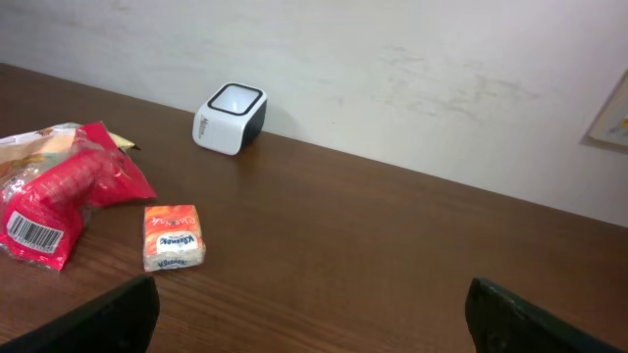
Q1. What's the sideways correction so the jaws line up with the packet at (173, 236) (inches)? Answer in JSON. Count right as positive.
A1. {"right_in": -5.3}

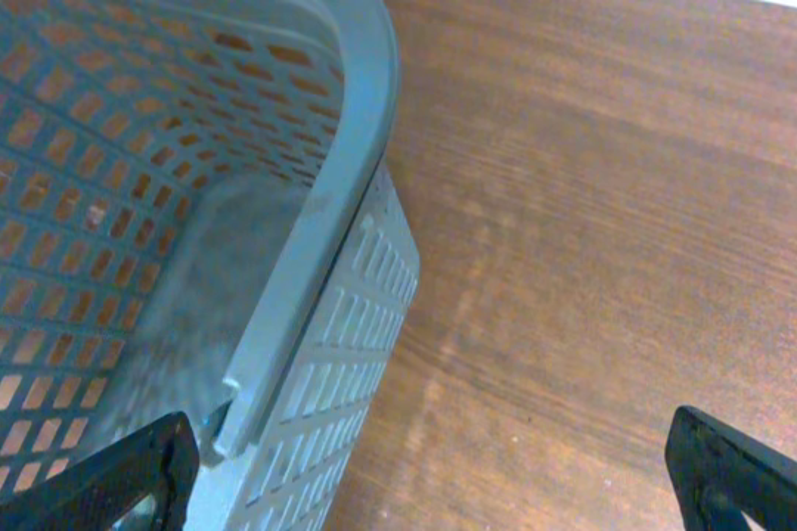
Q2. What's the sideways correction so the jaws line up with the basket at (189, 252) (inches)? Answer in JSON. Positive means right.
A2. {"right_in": -9.0}

